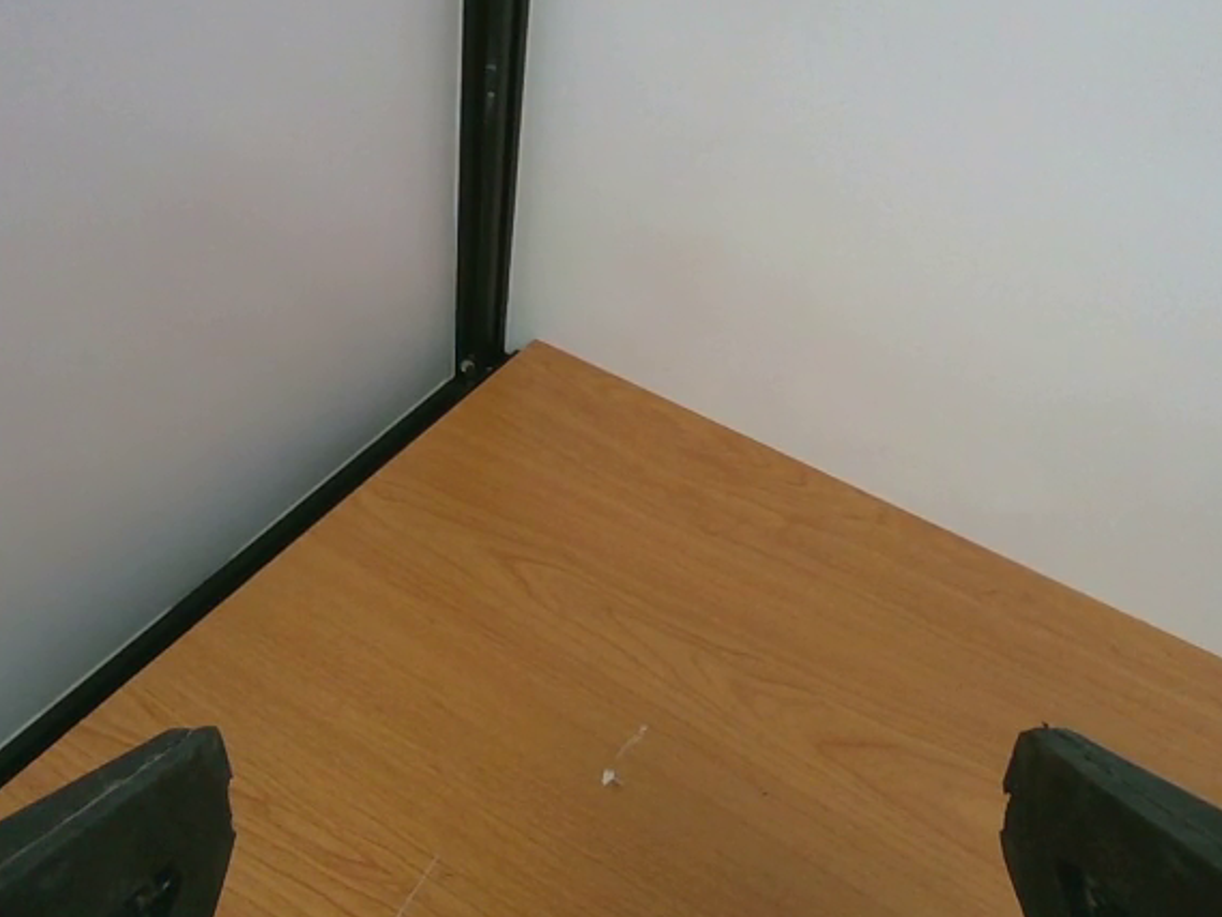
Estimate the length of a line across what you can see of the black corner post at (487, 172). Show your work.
True size ≈ 3.8 cm
Endpoints: (459, 171), (515, 173)
Size in pixels = √((515 - 459)² + (173 - 171)²) = 56 px
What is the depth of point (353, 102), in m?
0.461
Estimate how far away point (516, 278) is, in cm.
63.8
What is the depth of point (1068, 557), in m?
0.545
